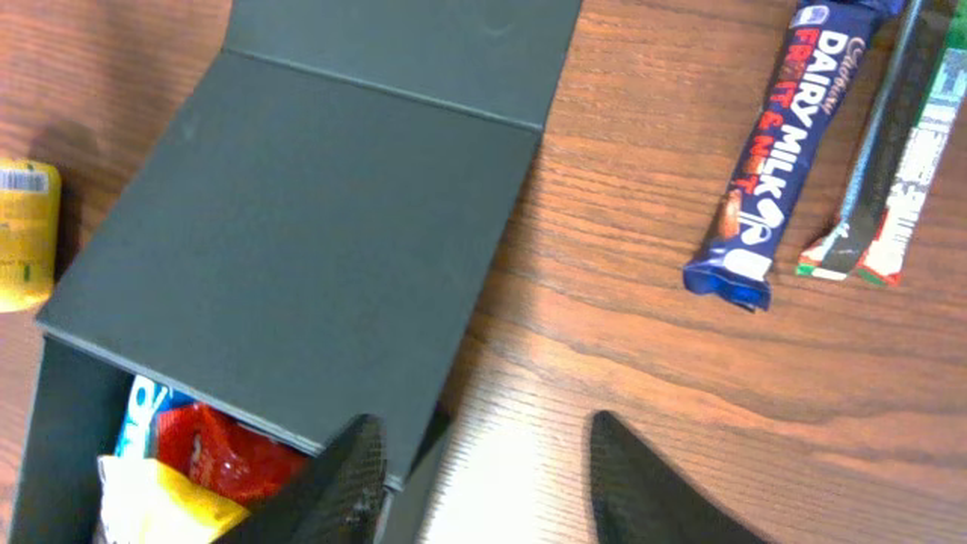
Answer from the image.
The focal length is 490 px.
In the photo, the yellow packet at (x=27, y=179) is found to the left of the gripper.
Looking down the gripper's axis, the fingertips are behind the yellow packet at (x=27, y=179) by 21.7 cm.
